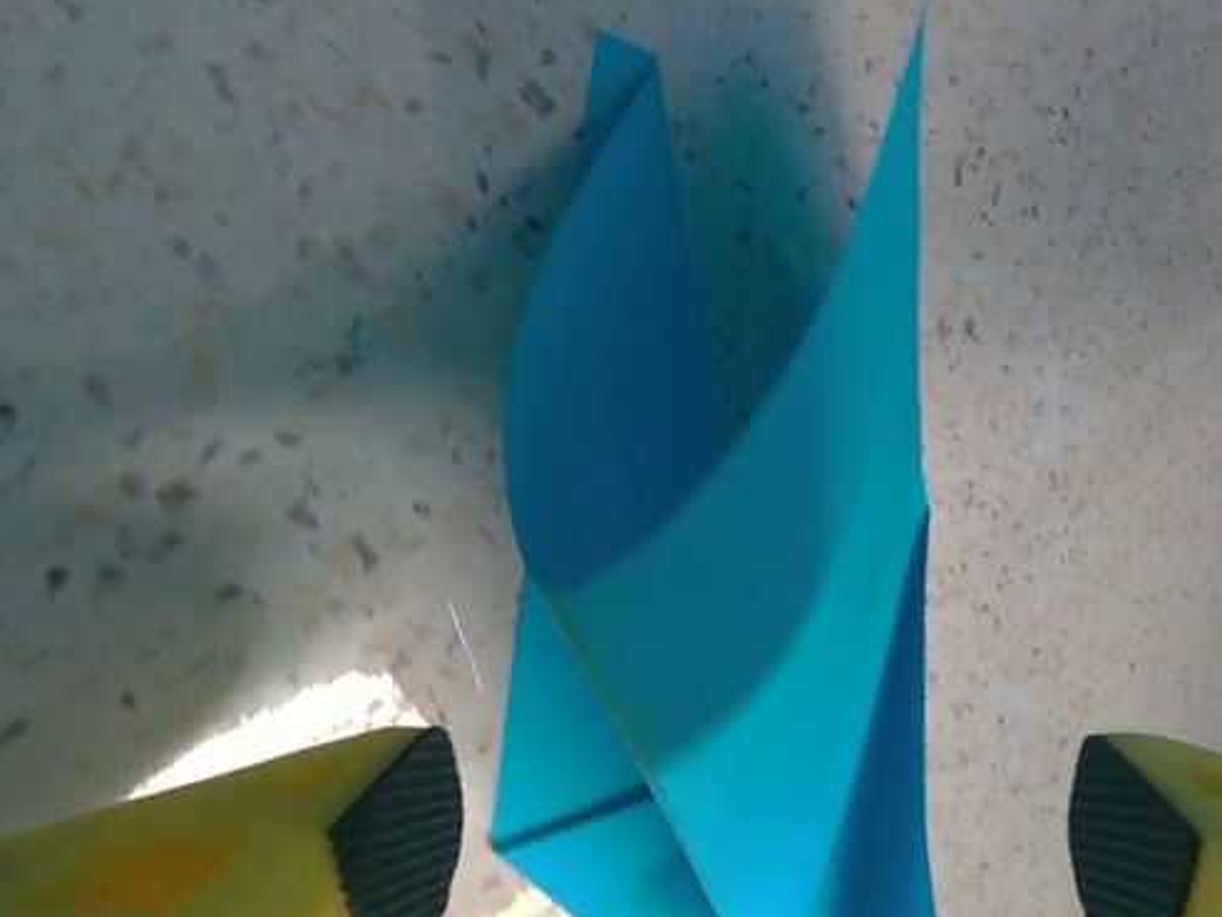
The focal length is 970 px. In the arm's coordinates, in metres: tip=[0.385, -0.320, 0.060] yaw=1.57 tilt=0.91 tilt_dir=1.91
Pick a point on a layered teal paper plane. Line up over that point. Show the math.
Layered teal paper plane: pixel (647, 500)
Where the gripper would land: (488, 648)
Offset right in the picture: about 0.025 m
Offset up in the picture: about 0.014 m
Picture right, in the arm's axes = (cos(yaw), sin(yaw)) = (cos(1.57), sin(1.57)) = (0.001, 1.000)
Picture up, in the arm's axes = (-sin(yaw), cos(yaw)) = (-1.000, 0.001)
Move = offset right * picture right + offset up * picture up = 0.025 * (0.001, 1.000) + 0.014 * (-1.000, 0.001) = (-0.014, 0.025) m
New position = tip + move = (0.385, -0.320) + (-0.014, 0.025) = (0.371, -0.295) m
Distance to move = sqrt((-0.014)^2 + 0.025^2) = 0.029 m
Lined up before the move (within 0.02 m)? 0.029 >= 0.02, so no
